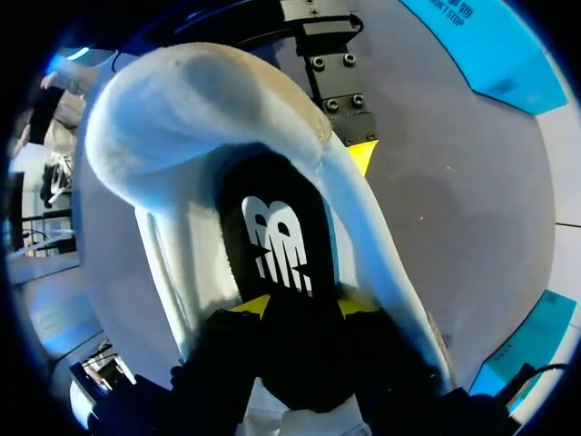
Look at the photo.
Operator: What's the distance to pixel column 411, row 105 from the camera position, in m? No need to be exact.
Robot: 0.12 meters
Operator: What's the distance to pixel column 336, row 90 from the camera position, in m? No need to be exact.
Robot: 0.06 meters
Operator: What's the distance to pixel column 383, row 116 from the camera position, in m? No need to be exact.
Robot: 0.13 meters
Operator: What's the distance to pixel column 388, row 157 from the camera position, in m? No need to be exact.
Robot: 0.13 meters
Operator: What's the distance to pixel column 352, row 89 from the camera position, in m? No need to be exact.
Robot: 0.07 meters
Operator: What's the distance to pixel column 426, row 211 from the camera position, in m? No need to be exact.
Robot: 0.13 meters
